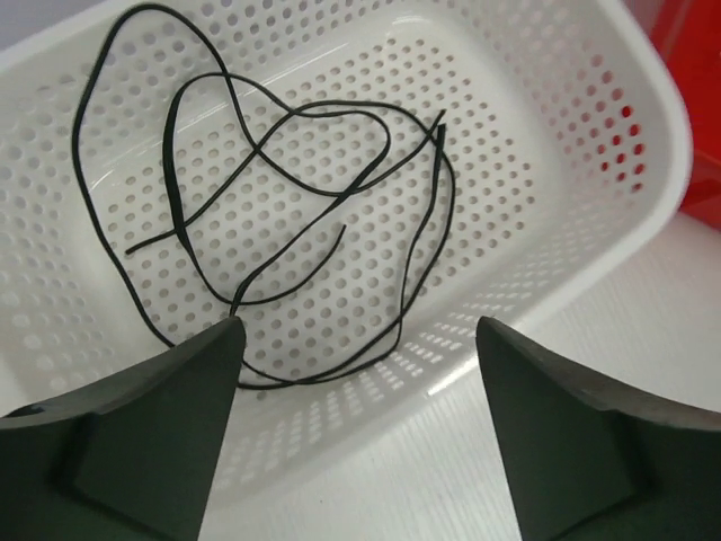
What is the distance that the fingertips are from the white basket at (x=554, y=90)? Tell me briefly.
Approximately 23.3 centimetres.

